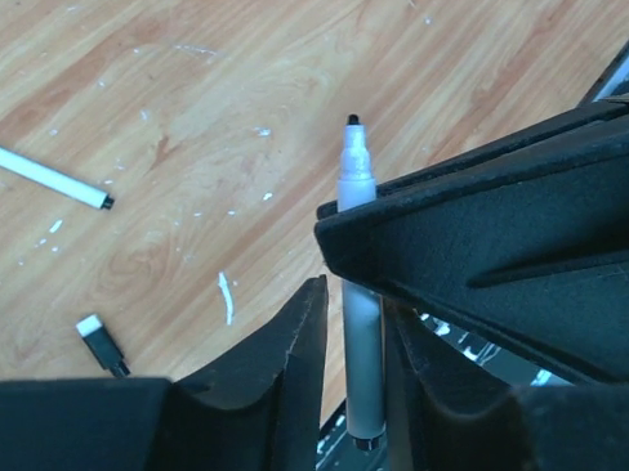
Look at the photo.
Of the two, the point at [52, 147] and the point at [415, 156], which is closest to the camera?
The point at [52, 147].
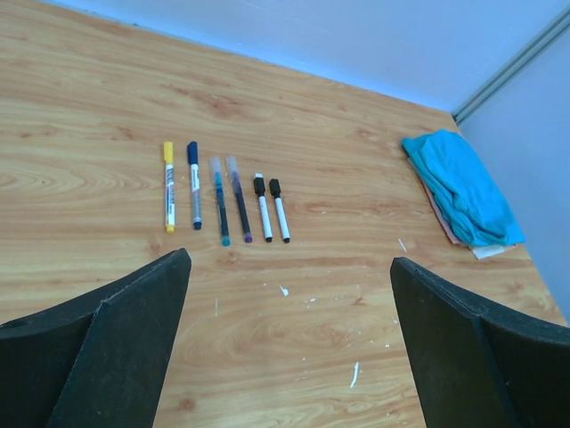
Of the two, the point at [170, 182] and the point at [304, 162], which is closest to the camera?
The point at [170, 182].
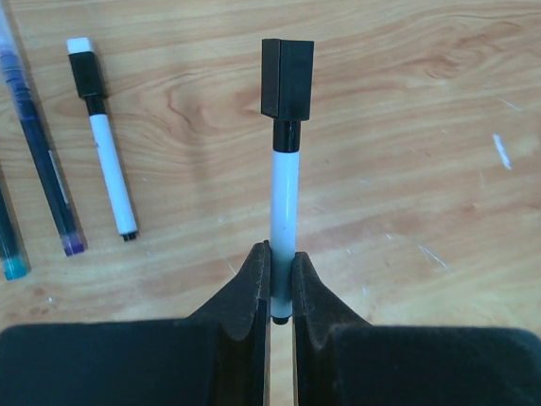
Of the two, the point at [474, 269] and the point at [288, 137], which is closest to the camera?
The point at [288, 137].
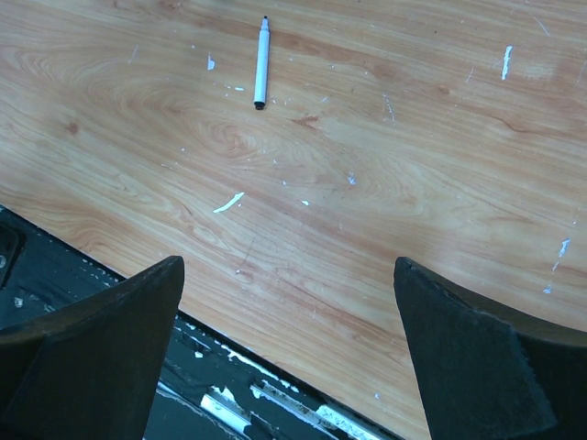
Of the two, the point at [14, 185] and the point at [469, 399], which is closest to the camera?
The point at [469, 399].
